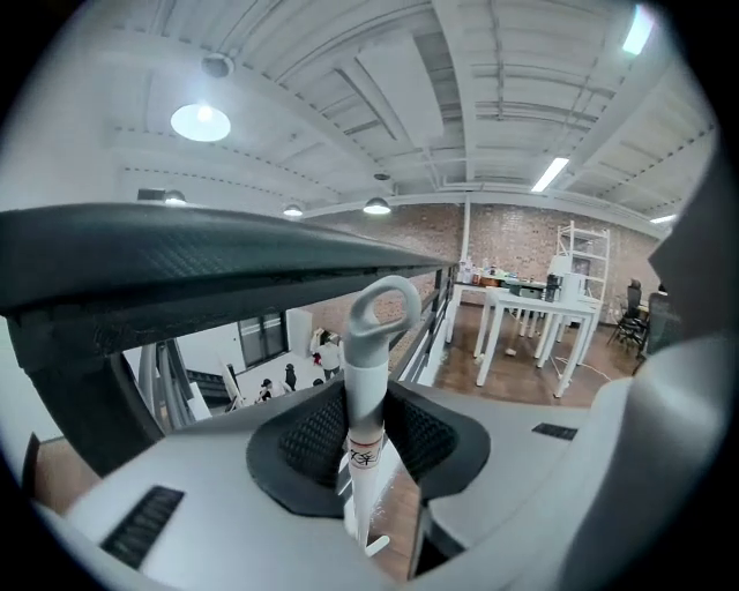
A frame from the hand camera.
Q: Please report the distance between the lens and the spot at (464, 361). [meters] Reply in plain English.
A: About 1.57 m.
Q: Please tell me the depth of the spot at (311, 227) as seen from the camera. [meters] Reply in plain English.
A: The spot at (311, 227) sits about 0.14 m away.
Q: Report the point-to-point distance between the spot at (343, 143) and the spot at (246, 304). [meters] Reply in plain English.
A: Around 3.27 m, point to point.
